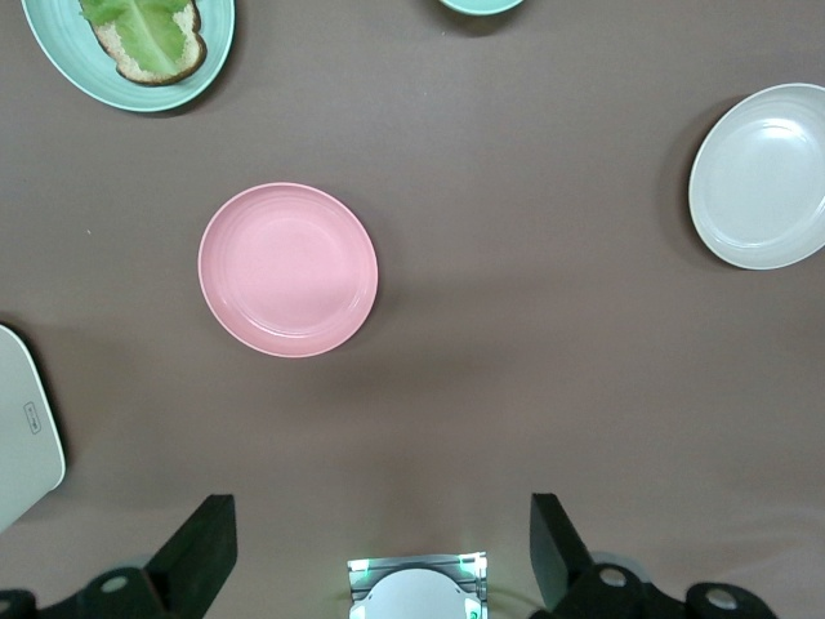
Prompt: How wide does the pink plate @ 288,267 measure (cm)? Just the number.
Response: 20

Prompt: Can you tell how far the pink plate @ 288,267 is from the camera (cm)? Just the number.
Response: 57

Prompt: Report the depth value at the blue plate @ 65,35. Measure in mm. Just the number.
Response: 490

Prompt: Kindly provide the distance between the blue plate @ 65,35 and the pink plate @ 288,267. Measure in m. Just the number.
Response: 0.31

